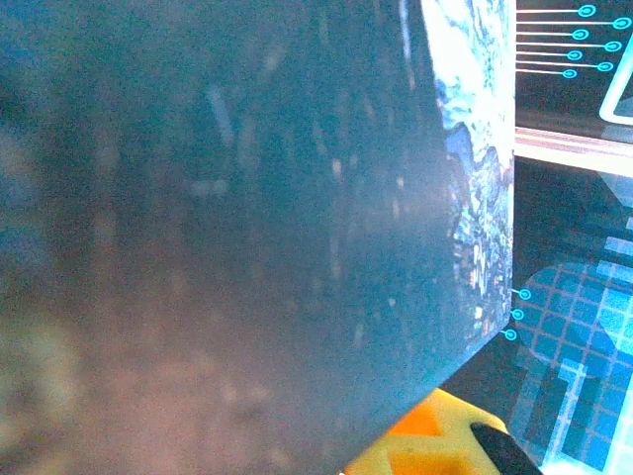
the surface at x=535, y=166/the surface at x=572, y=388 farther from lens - the surface at x=535, y=166
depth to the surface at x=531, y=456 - 58.7 cm
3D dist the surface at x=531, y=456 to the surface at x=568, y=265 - 31.1 cm
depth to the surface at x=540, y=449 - 58.5 cm
